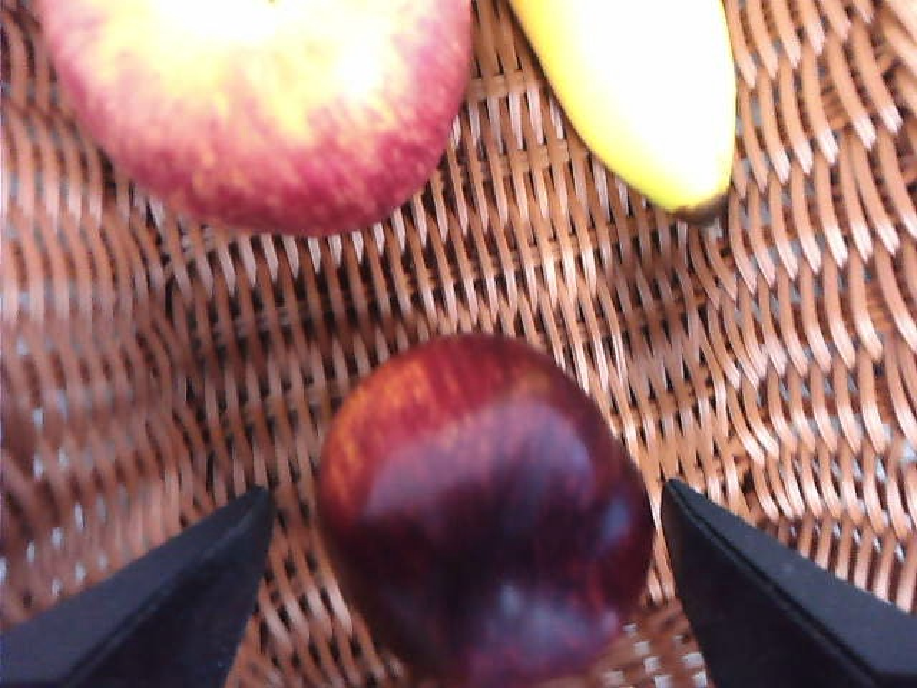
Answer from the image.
What left/right and up/down correction puts the banana at (631,86) dead ahead of the jaws (cm)? Format: JSON Positive means right and up. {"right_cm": 3, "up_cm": 7}
How far forward is the banana at (631,86), measured from the fingertips along where the gripper points (cm)? Format: JSON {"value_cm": 3}
The red-yellow apple at (258,101): how far above or below the gripper axis, as the wrist camera sees it (cm)? Format: JSON Use signs: + is up. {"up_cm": 7}
Which direction along the image's vertical axis must the gripper shift to point at the plum at (479,500)? Format: JSON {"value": "up"}
Is the gripper more to the left than the red-yellow apple at (258,101) is? Format: JSON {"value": false}
Could you estimate how far the red-yellow apple at (258,101) is from the camera (cm)? Format: JSON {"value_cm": 9}
